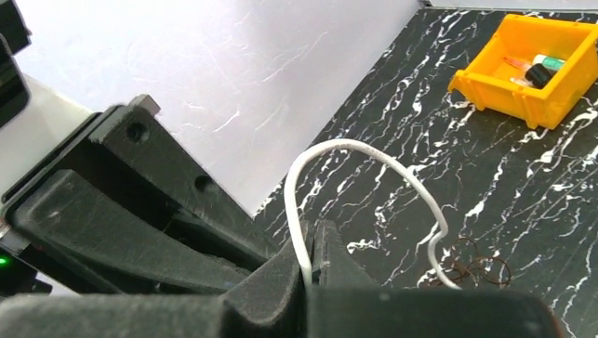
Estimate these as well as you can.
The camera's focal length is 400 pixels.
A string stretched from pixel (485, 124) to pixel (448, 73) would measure 148mm.
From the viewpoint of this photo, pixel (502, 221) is 473mm away.
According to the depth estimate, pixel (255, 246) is 164mm from the camera.
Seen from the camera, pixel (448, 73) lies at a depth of 679mm.
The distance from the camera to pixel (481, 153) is 547mm.
